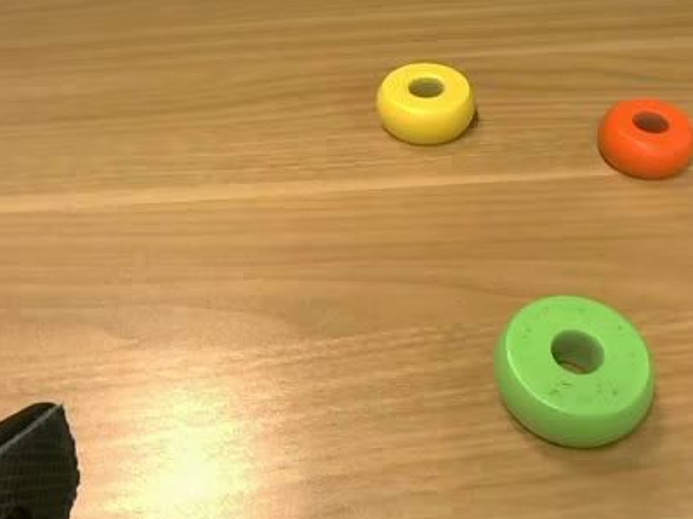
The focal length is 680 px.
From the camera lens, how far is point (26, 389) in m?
0.247

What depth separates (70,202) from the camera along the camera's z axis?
312mm

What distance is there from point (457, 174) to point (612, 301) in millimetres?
93

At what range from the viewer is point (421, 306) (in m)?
0.264

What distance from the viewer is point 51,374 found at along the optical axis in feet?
0.825

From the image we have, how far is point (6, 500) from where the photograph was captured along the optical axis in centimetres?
7.2

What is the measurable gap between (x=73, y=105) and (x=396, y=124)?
0.174 m

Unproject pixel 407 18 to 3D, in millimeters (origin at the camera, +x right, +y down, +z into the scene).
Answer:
(38, -151, 413)

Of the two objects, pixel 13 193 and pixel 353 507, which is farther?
pixel 13 193

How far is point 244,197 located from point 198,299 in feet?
0.193

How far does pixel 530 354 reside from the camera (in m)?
0.224

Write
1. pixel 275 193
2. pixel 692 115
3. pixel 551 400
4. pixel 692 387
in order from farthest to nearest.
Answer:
pixel 692 115 → pixel 275 193 → pixel 692 387 → pixel 551 400

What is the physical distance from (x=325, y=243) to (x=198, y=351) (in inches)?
2.71

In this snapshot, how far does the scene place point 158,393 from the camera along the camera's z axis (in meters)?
0.244

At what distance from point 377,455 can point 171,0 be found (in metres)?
0.339

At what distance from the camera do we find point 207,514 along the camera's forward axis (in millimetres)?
215

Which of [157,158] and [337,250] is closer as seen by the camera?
[337,250]

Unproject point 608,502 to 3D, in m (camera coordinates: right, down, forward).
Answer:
(0.081, 0.075, 0.210)

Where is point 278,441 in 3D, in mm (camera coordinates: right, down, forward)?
(-22, 60, 230)

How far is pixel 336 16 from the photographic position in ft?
1.363

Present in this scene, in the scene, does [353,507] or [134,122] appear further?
[134,122]

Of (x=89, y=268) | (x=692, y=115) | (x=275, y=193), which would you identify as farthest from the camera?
(x=692, y=115)
